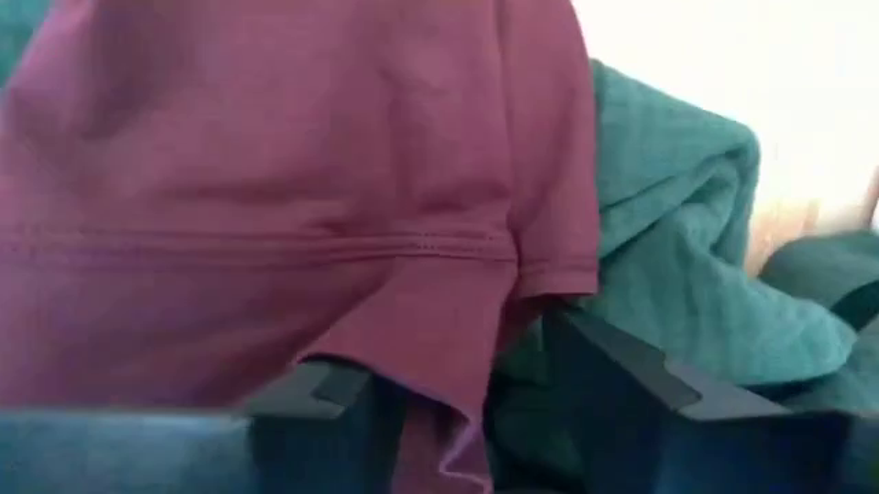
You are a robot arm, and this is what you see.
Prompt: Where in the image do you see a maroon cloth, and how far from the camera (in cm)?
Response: (275, 179), 9.2 cm

